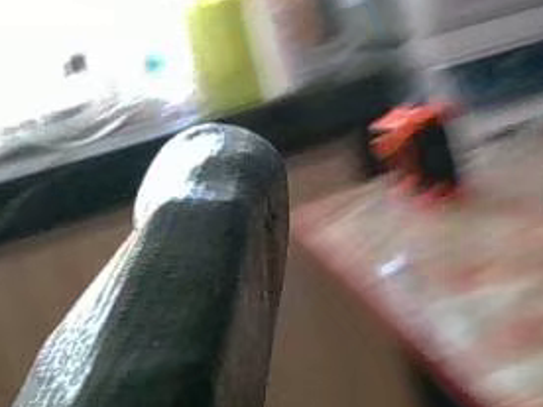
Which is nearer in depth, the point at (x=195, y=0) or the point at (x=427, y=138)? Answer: point at (x=427, y=138)
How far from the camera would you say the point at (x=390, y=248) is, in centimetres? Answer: 68.6
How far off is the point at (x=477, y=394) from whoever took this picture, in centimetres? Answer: 42.0
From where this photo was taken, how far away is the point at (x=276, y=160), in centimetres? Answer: 10.6
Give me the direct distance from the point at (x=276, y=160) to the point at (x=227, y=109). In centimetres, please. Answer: 120.2
